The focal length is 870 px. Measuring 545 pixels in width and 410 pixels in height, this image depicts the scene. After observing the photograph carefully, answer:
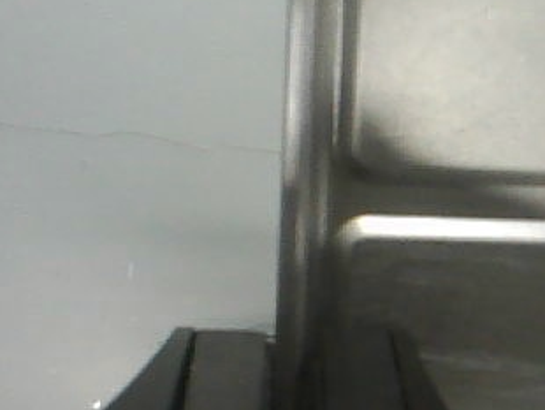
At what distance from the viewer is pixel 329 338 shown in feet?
0.36

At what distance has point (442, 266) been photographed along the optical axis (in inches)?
5.07

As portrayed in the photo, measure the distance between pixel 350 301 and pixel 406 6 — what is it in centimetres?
4.4

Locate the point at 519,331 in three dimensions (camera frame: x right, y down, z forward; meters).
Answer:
(0.037, 0.019, 0.131)

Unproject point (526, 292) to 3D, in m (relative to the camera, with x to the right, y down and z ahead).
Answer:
(0.038, 0.013, 0.130)

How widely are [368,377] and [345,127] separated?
0.04 metres

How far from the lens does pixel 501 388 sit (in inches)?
5.27

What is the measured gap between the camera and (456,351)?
0.13 m

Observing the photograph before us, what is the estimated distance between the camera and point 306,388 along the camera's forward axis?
0.351 feet

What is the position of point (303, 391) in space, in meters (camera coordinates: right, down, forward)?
(0.004, 0.023, 0.108)

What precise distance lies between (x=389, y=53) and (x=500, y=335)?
0.04 metres

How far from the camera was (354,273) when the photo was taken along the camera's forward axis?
128 millimetres

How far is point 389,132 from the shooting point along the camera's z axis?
0.416 feet

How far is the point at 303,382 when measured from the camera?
10.9 centimetres

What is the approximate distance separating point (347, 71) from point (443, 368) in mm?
46

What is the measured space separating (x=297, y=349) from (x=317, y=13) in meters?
0.05

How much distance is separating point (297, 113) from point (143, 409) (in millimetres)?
52

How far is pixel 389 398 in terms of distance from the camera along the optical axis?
94 mm
